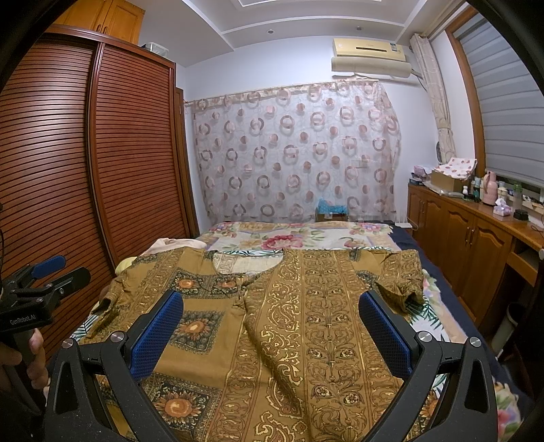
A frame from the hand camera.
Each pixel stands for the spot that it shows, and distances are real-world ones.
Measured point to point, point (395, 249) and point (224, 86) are 8 ft apart.
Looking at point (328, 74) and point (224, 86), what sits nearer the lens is point (328, 74).
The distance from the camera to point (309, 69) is 6 ft.
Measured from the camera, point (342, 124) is 6 ft away.
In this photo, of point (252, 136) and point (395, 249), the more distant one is point (252, 136).
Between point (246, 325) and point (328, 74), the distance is 8 ft.
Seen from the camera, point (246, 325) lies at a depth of 1 ft.
